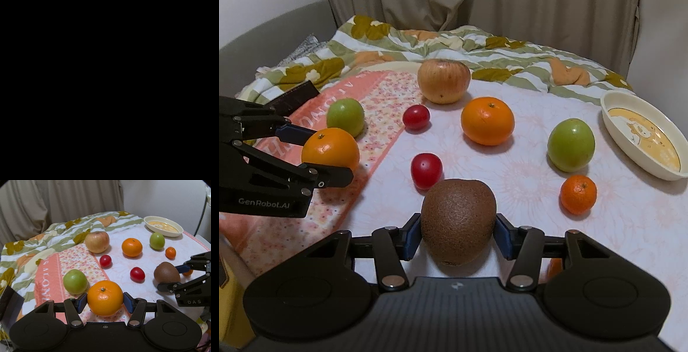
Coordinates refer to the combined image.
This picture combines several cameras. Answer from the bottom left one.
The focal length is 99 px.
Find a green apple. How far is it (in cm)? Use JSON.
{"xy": [75, 281], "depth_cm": 18.3}
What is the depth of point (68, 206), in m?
1.064
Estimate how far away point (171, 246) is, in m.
0.289
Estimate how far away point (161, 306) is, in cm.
8.1
